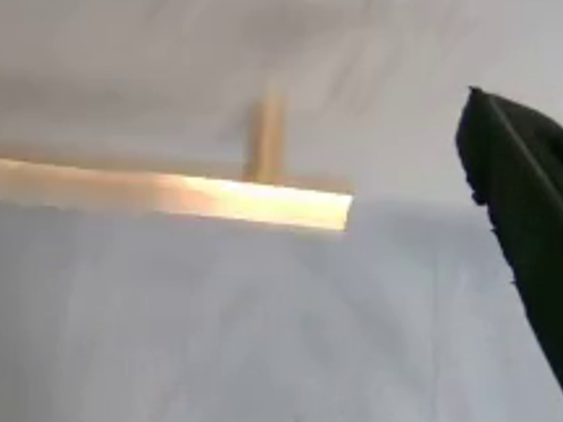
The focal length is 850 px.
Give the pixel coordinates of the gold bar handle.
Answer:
(113, 186)

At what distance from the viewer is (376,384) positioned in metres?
0.698

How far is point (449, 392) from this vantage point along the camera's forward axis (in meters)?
0.710

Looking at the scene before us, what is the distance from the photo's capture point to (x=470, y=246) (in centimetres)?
71.7

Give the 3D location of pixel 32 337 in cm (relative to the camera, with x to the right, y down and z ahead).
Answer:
(-18.7, 9.7, 63.0)

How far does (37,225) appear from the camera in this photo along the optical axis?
0.632m

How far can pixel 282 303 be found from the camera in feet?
2.221

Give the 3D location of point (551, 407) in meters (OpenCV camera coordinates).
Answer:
(0.198, 0.148, 0.731)

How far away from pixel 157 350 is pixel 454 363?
22.8 cm

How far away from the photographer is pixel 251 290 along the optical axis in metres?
0.671

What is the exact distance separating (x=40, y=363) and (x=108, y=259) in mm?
94

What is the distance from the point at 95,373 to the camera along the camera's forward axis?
64.4 cm

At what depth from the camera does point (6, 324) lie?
625 millimetres
